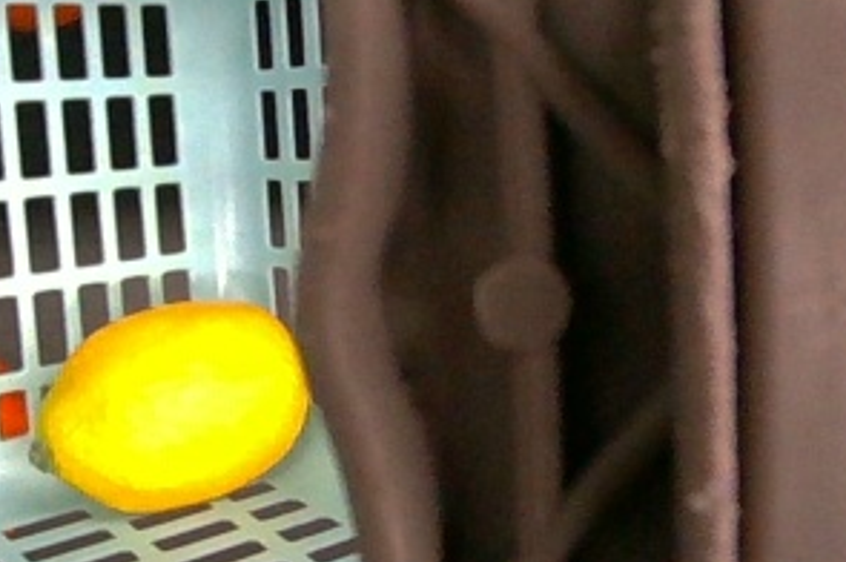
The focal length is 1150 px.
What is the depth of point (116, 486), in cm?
29.7
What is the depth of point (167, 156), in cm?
34.5
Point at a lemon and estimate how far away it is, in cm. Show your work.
Position in the image: (179, 402)
Edges: (146, 310), (189, 503)
Apparent size = sqrt((189 - 146)^2 + (503 - 310)^2) = 198 px
Real size: about 5.3 cm
Distance from the camera = focal length * real size / apparent size = 1150 * 5.3 / 198 = 30.8 cm
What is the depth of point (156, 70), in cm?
34.3
